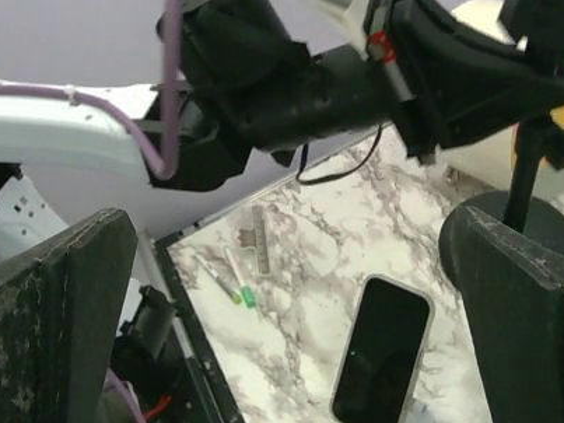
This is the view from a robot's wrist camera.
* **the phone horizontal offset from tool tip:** Right 7.9 centimetres
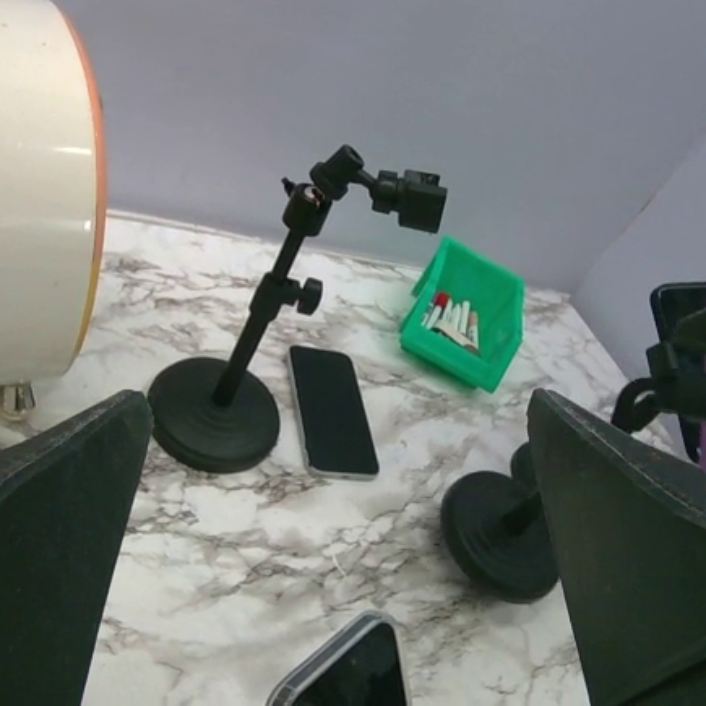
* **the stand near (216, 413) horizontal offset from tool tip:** Left 11.5 centimetres
